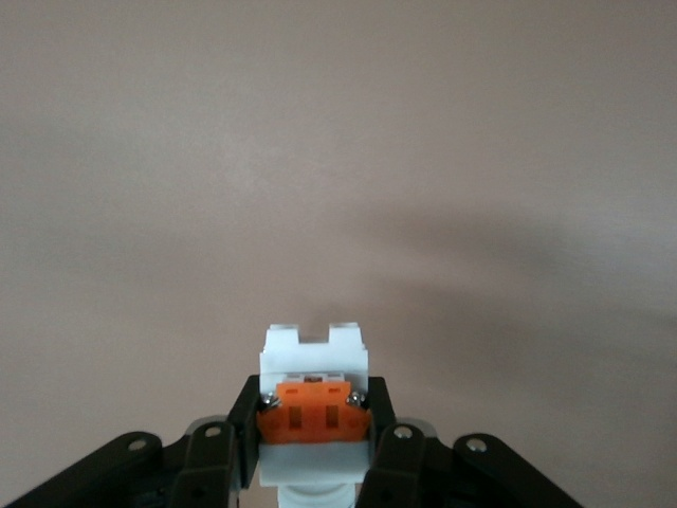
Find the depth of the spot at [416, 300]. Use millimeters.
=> 345 mm
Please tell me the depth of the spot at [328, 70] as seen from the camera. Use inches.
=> 12.7 in
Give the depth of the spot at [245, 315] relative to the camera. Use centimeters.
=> 35.8 cm
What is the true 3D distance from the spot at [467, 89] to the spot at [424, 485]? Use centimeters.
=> 29.4 cm
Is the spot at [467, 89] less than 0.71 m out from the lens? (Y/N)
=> Y
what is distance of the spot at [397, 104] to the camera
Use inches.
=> 12.7 in
